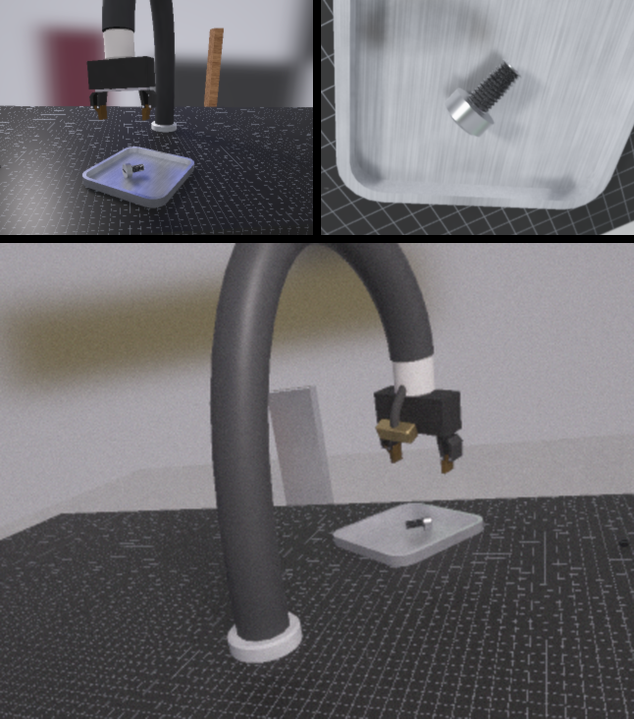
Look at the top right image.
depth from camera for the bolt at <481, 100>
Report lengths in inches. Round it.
7 inches
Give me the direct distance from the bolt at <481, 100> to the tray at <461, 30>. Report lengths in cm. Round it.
4 centimetres
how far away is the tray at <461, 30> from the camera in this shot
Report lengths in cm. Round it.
18 centimetres
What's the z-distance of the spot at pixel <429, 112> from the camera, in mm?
194 millimetres
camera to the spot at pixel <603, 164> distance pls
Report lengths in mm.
221 millimetres
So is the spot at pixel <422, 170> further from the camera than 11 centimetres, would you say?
yes
